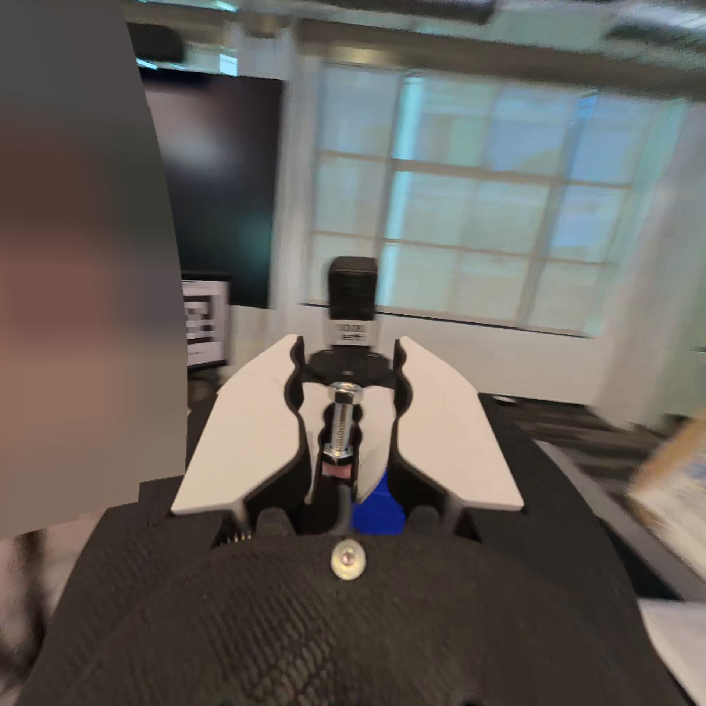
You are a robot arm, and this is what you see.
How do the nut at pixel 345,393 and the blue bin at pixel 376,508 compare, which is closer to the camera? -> nut
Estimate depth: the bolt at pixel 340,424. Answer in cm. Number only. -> 15.5
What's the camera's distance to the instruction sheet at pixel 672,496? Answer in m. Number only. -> 0.372
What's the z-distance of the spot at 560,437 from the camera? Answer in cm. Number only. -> 248.1
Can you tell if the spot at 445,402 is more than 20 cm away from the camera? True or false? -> False
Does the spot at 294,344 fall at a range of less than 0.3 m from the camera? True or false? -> True
